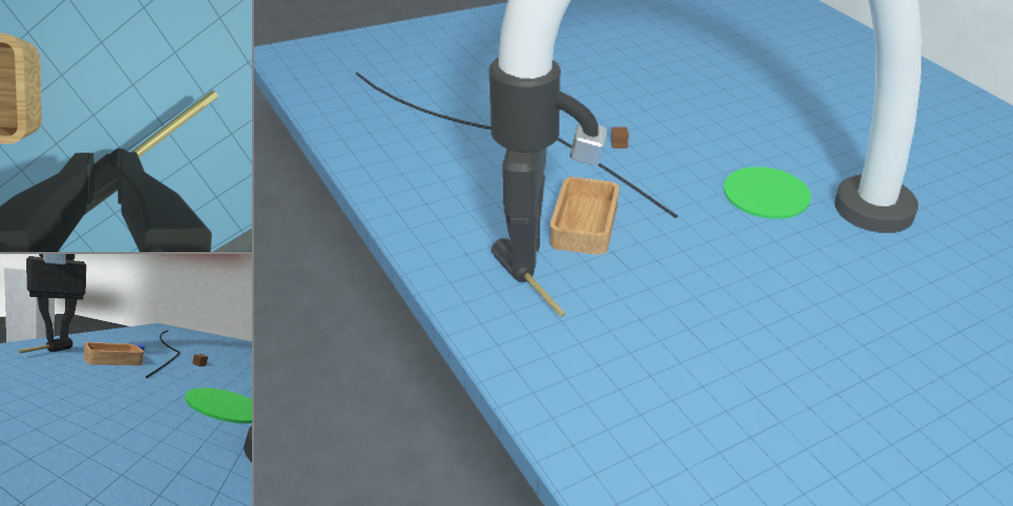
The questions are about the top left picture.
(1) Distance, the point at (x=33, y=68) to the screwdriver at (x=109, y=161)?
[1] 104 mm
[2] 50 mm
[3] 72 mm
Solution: [3]
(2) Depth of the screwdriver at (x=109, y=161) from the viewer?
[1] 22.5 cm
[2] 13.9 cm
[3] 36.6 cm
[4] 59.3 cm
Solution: [2]
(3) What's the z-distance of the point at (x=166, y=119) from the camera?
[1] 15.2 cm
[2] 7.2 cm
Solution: [1]
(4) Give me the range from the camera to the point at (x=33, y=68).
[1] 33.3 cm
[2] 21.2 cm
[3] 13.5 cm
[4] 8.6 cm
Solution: [3]
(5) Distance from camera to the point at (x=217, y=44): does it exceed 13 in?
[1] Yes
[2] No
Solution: [2]
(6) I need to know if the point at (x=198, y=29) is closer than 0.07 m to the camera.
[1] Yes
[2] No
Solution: [2]
